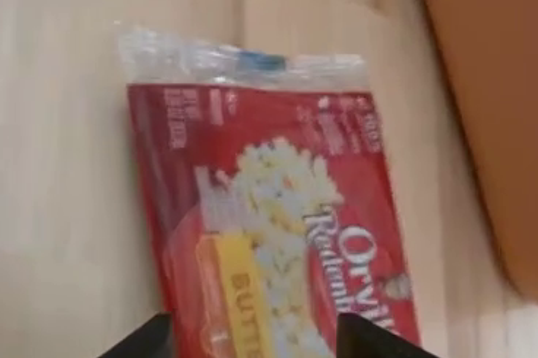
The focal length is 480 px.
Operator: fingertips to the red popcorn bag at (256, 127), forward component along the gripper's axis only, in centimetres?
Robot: 6.6 cm
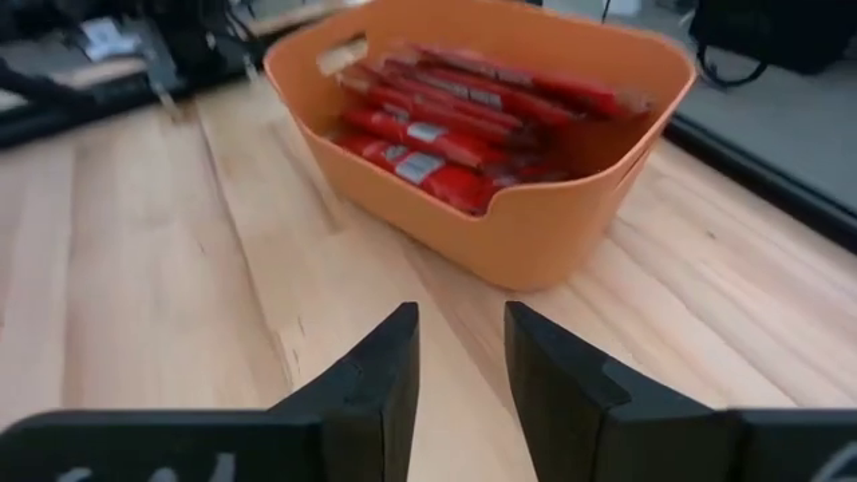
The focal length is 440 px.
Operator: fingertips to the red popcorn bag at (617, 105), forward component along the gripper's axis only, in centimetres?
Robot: 16.2 cm
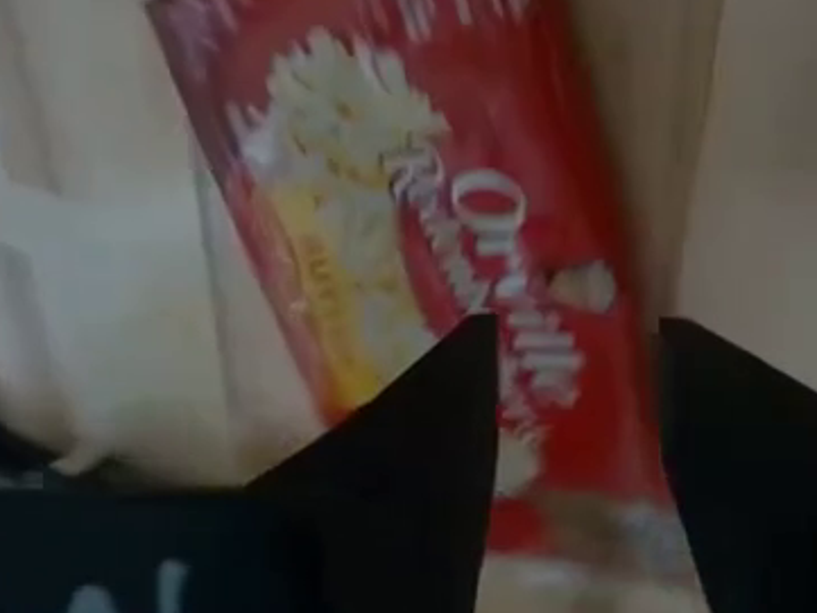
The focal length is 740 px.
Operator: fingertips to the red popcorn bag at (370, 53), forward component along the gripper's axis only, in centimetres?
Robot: 5.6 cm
